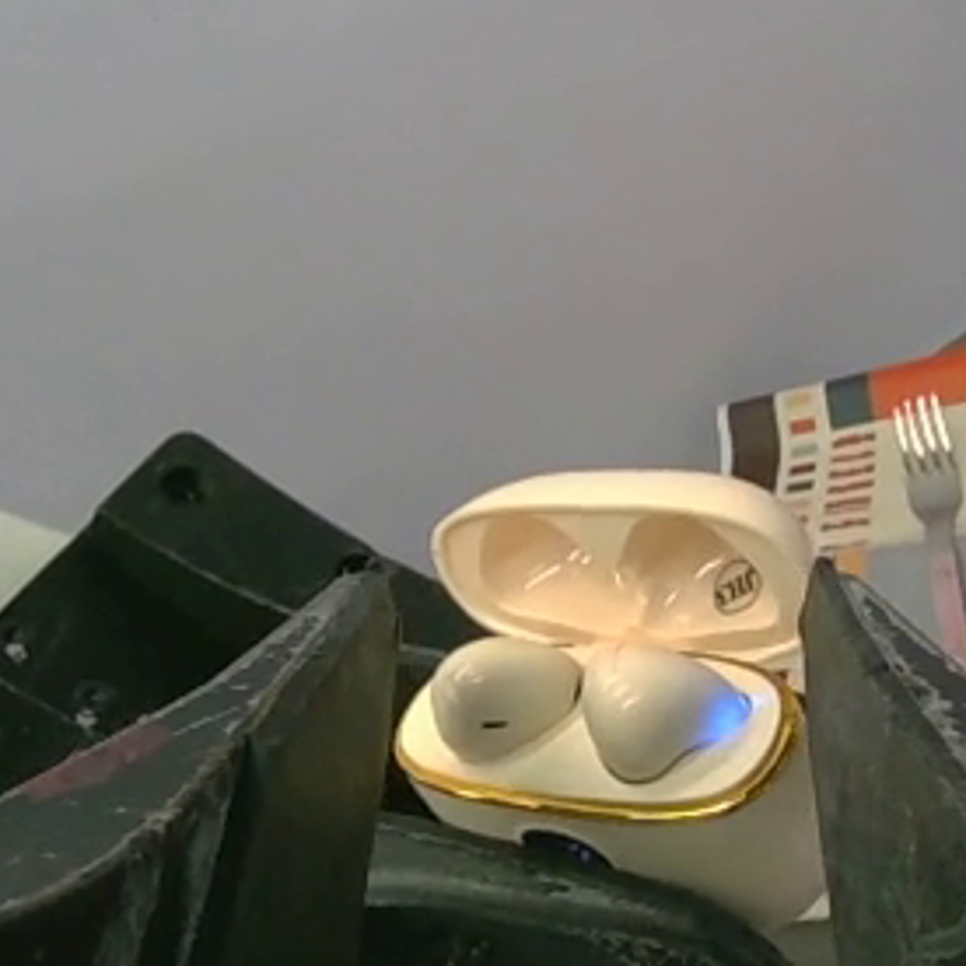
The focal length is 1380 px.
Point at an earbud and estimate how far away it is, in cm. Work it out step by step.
Position in the image: (502, 694)
Edge pixels: (439, 723), (568, 659)
Size in pixels = √((568 − 439)² + (723 − 659)²) = 144 px
True size ≈ 1.6 cm
Distance = focal length × true size ÷ size in pixels = 1380 × 1.6 ÷ 144 = 15.3 cm
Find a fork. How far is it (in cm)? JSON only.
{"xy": [922, 425], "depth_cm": 67.3}
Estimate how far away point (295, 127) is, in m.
0.598
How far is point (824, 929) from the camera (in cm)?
48.2
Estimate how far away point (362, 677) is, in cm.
13.0
